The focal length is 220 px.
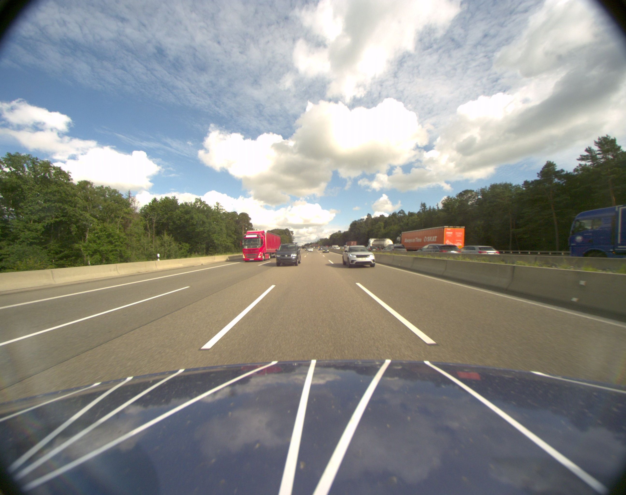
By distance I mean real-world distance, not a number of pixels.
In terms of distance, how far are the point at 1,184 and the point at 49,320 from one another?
6147 centimetres

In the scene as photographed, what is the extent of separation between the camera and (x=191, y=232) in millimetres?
64757

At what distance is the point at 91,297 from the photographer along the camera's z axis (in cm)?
855

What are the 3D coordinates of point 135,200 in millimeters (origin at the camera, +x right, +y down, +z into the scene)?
(-56260, -15392, 69373)

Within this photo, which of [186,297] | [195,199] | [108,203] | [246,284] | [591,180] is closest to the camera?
[186,297]

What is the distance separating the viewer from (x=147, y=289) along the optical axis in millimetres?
9834

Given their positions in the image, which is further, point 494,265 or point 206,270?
point 206,270

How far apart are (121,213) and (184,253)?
16904mm

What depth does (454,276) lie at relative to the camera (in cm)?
963

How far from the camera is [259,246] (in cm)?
2725

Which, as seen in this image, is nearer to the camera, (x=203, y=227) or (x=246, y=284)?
(x=246, y=284)

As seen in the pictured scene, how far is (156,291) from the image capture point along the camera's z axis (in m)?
9.44

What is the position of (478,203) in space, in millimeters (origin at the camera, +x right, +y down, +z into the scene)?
(51588, -14439, 69049)

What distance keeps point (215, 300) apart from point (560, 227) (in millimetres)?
68198

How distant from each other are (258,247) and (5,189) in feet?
174

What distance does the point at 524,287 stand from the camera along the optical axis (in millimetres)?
6439

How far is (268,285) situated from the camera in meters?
10.0

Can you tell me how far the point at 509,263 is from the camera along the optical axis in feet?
27.7

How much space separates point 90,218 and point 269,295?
57.3 m

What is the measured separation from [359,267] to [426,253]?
4743 millimetres

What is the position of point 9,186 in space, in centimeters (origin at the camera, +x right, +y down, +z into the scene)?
(-5511, -1145, 3971)

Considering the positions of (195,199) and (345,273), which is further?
(195,199)

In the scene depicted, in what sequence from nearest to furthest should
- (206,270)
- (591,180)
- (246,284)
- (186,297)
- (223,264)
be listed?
(186,297) < (246,284) < (206,270) < (223,264) < (591,180)
